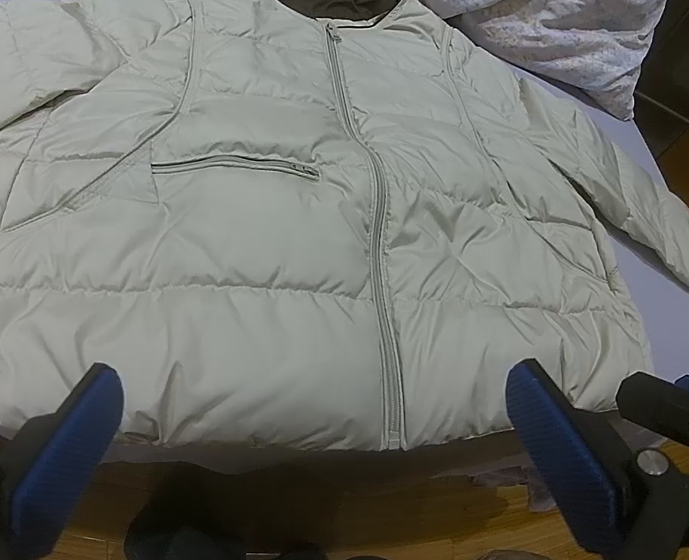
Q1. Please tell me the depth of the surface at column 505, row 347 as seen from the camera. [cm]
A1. 28.9 centimeters

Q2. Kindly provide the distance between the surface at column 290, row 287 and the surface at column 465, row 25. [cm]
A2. 50.0 centimeters

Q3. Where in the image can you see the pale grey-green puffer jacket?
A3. column 260, row 229

